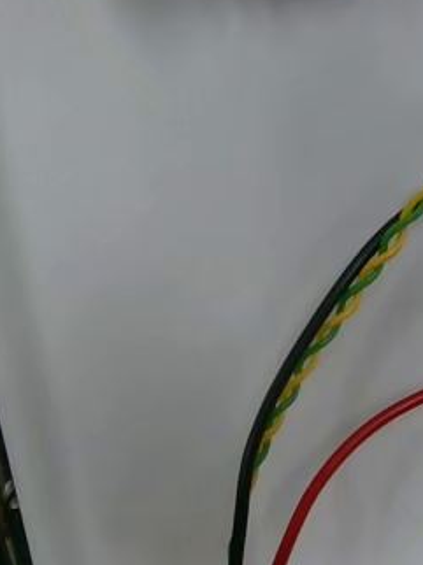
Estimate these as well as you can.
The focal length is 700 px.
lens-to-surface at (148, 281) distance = 11.2cm
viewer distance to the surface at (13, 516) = 11.9cm
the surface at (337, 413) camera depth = 11.1cm
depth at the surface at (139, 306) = 11.3cm
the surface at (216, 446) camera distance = 11.5cm
